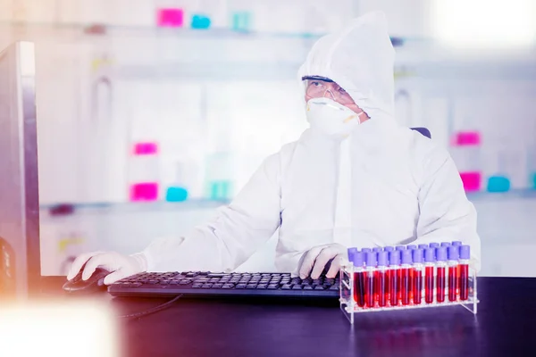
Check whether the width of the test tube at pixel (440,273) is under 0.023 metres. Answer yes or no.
Yes.
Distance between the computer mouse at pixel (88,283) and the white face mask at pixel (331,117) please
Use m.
~0.75 metres.
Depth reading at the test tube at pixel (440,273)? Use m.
~1.20 metres.
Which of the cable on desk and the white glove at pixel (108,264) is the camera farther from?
The white glove.
